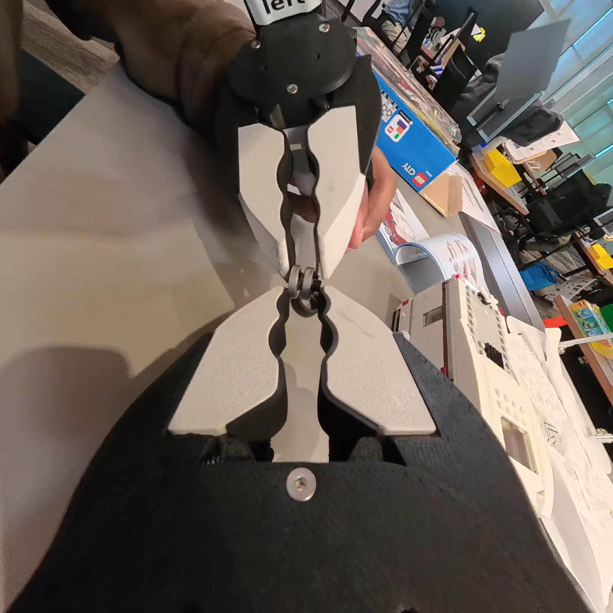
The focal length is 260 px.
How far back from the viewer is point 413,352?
0.282 ft

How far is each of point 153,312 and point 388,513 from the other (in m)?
0.157

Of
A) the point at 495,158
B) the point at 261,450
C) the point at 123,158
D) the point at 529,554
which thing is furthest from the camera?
the point at 495,158

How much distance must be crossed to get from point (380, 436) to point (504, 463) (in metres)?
0.027

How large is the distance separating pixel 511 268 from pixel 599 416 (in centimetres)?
125.8

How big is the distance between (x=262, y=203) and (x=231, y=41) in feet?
0.550

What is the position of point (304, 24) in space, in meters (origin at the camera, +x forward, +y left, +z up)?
(0.148, 0.001, 0.162)

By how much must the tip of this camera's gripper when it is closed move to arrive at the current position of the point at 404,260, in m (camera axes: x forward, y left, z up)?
(0.187, -0.127, 0.051)

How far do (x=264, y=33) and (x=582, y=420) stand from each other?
60.1 cm

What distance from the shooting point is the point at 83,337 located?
0.436ft

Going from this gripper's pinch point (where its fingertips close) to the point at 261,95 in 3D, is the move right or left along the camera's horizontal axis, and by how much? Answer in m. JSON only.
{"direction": "left", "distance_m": 0.024}

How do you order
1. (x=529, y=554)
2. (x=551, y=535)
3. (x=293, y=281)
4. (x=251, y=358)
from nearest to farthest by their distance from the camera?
(x=529, y=554)
(x=251, y=358)
(x=293, y=281)
(x=551, y=535)

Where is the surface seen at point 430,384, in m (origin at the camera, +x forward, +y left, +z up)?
(0.075, -0.036, -0.023)

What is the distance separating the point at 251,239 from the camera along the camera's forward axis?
220mm

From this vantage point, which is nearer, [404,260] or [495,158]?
[404,260]

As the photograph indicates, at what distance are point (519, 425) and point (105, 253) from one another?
274mm

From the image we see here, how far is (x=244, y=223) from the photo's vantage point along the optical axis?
0.225m

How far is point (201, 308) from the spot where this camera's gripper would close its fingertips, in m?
0.075

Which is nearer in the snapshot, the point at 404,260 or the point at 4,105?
the point at 4,105

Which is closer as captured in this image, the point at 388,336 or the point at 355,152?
the point at 388,336

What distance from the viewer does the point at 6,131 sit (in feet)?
0.550

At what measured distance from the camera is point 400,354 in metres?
0.085

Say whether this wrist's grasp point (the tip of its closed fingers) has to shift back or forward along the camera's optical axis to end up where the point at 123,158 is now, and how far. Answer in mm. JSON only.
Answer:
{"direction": "forward", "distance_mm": 46}

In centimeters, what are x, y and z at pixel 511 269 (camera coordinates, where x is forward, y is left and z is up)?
(57.1, -45.4, 8.3)

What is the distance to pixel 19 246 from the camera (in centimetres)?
13.6

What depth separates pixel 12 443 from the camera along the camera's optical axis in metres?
0.106

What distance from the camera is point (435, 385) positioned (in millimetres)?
75
